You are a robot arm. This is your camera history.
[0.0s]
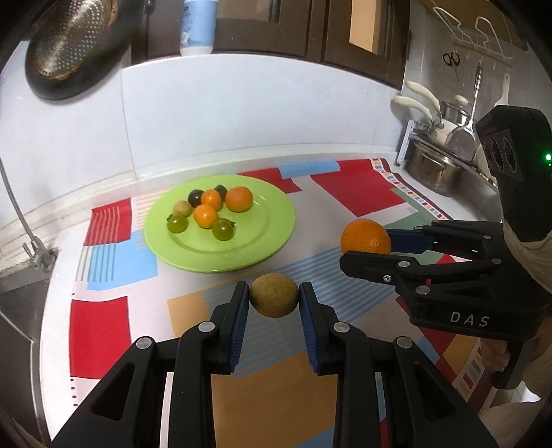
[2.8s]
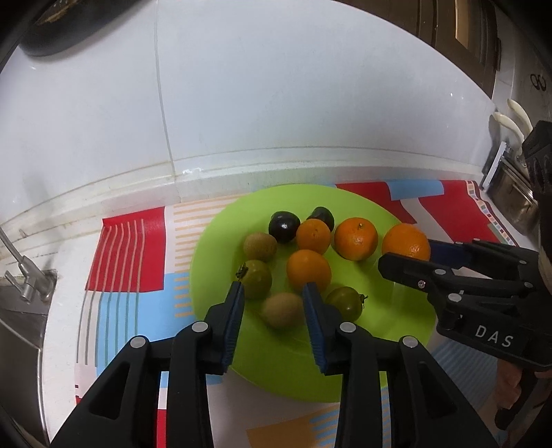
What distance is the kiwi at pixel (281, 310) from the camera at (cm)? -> 13.2
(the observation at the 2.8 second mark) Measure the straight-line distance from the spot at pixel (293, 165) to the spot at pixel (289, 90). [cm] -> 8.8
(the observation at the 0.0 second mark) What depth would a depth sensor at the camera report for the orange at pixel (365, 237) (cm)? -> 14.0
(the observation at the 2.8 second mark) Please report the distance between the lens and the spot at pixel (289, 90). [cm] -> 17.9
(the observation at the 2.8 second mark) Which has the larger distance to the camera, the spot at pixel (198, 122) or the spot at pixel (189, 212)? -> spot at pixel (189, 212)
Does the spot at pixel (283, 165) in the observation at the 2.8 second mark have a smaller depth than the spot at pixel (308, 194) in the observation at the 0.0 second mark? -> Yes.
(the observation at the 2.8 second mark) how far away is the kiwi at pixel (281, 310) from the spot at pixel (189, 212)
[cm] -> 14.7
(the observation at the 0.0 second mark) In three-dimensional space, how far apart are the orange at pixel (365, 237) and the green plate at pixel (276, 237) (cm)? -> 14.3
